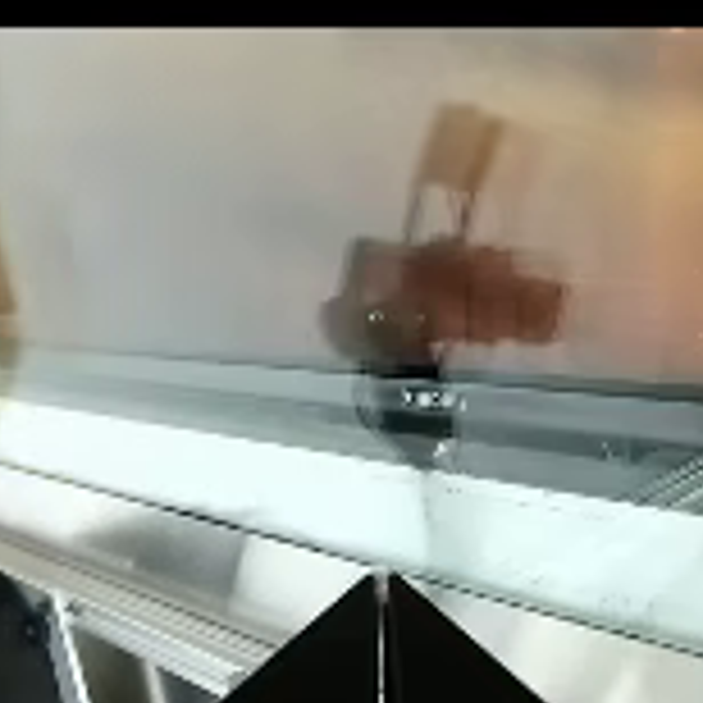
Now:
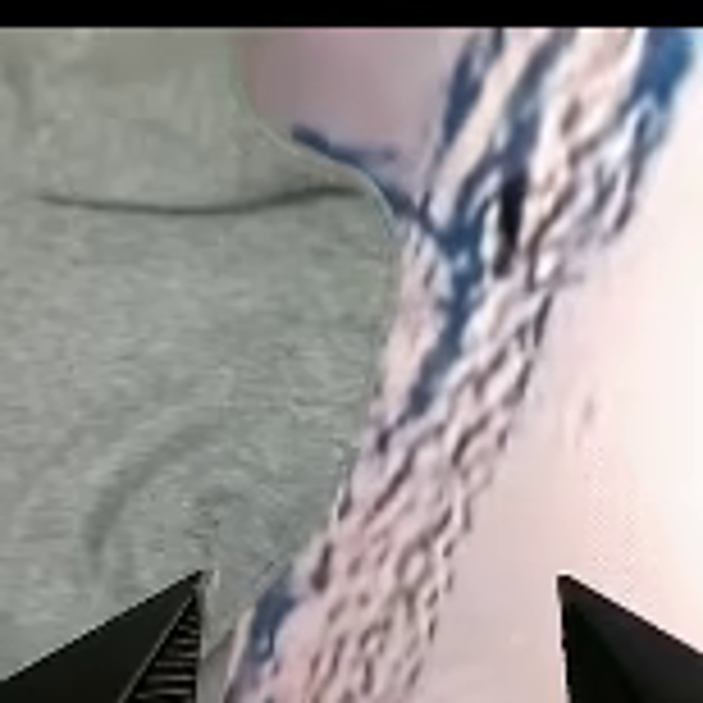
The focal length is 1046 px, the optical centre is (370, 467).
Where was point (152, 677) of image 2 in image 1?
on the gripper
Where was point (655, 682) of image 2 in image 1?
on the gripper
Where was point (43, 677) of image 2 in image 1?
on the gripper
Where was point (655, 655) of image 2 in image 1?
on the gripper
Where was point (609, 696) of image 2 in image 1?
on the gripper
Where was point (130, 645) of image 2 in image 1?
on the gripper
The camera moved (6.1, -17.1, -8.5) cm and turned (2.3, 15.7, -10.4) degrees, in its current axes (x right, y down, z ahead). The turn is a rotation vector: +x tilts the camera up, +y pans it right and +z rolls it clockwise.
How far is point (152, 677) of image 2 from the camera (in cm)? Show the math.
Match in image 1: it moves with the camera, so can't triangulate
Estimated depth ≈ 13.6 cm
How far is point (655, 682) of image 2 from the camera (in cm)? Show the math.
Match in image 1: it moves with the camera, so can't triangulate
Estimated depth ≈ 12.6 cm
